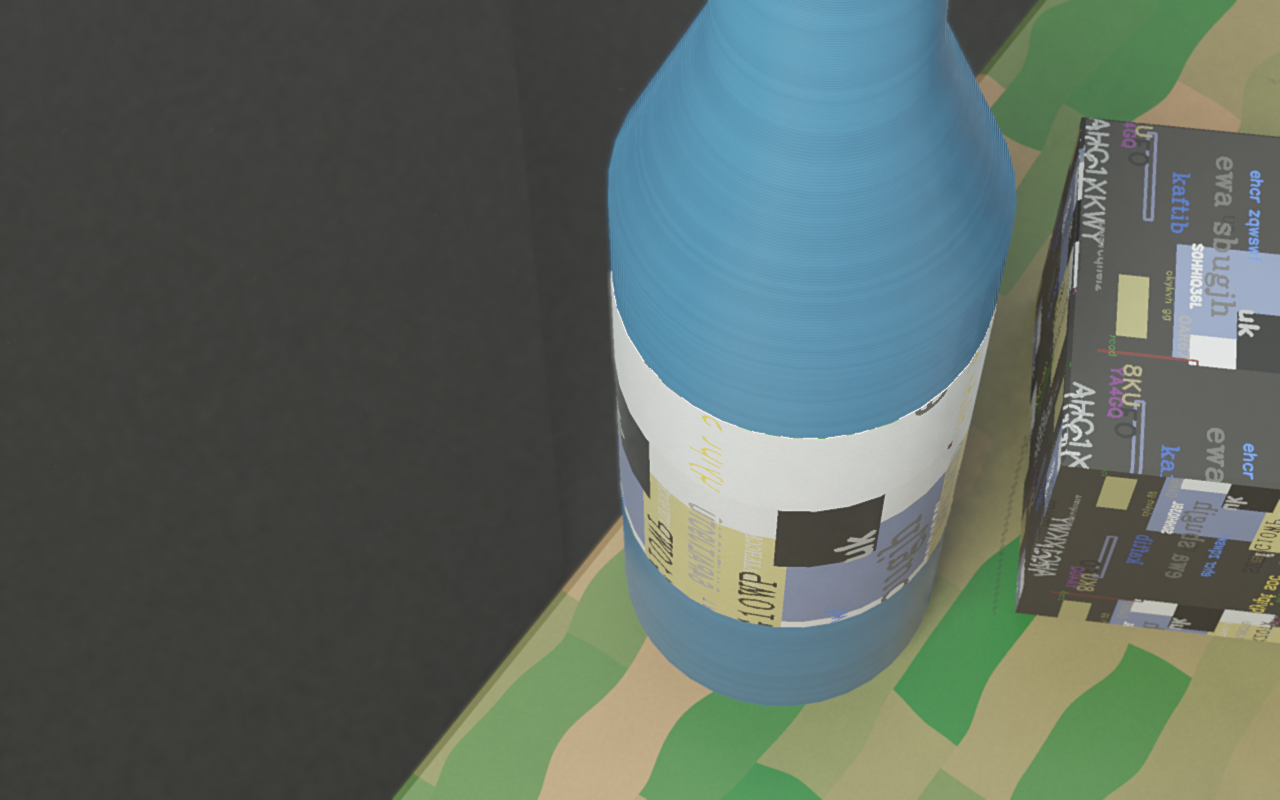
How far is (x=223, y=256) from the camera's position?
0.85 meters

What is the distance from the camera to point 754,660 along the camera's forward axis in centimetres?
47.0

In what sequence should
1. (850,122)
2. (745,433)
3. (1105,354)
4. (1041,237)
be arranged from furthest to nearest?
(1041,237) → (1105,354) → (745,433) → (850,122)

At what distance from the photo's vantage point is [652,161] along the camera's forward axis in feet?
1.19

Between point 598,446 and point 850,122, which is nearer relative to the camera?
point 850,122

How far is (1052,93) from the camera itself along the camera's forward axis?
55.2 centimetres

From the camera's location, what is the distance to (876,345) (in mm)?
365

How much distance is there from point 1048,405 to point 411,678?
32.45 inches

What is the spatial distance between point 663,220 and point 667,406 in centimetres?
4.3

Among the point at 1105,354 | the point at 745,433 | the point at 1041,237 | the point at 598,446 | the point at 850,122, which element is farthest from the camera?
the point at 598,446

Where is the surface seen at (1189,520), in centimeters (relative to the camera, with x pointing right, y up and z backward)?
(9.6, -2.1, -45.1)

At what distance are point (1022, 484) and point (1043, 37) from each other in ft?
0.35

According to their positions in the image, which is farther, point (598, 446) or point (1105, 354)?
point (598, 446)

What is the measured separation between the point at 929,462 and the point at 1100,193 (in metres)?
0.08

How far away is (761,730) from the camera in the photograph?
19.20 inches

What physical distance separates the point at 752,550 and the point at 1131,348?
0.08 metres

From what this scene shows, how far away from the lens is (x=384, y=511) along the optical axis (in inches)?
43.53

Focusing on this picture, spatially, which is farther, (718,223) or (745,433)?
(745,433)

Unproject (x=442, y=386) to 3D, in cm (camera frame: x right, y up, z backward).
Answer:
(-8.3, 0.6, -108.2)

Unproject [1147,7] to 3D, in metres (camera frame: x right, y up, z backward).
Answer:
(0.110, 0.085, -0.561)

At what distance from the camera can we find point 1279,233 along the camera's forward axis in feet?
1.50

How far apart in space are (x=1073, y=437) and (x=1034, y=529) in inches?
1.53

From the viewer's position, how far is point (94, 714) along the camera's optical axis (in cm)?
96.5
